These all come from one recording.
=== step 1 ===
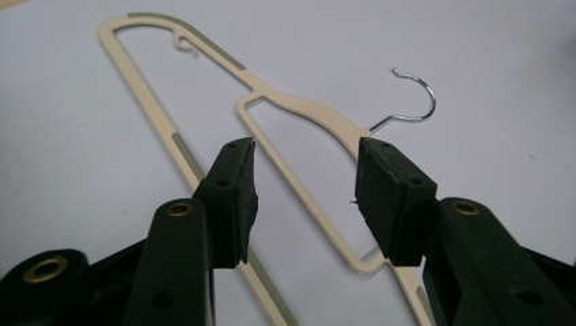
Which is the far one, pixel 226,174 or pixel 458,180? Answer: Pixel 458,180 is the farther one.
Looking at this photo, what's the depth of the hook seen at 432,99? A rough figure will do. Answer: It's 26cm away.
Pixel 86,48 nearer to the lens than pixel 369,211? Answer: No.
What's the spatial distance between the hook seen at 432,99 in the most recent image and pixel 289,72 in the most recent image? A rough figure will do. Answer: My estimate is 13cm.
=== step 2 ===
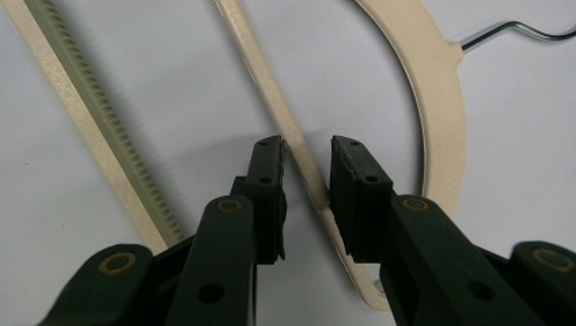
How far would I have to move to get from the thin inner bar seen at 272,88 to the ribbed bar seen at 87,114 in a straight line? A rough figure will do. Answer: approx 6cm
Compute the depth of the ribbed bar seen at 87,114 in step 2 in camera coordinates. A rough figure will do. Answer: Maybe 10cm.
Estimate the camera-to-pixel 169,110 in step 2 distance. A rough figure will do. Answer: 10cm from the camera.
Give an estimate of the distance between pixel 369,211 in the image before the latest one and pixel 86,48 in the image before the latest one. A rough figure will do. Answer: ~27cm
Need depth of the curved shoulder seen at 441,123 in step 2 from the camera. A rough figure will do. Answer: It's about 12cm away.
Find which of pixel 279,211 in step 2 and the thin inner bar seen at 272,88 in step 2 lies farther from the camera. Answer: That's the thin inner bar seen at 272,88 in step 2.
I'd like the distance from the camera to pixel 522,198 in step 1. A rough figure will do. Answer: Close to 22cm.
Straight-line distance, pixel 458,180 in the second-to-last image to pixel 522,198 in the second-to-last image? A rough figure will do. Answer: Approximately 5cm.
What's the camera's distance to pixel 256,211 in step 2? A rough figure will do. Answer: Close to 7cm.
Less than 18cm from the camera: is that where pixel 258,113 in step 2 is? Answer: Yes.
